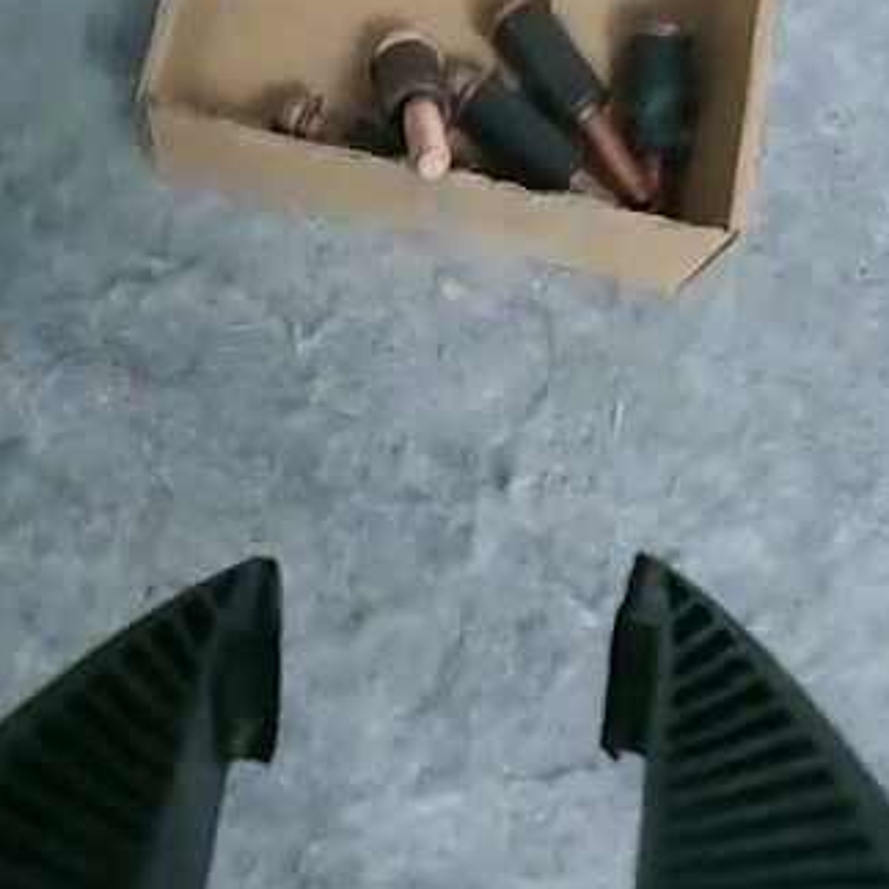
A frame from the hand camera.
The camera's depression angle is 76°.
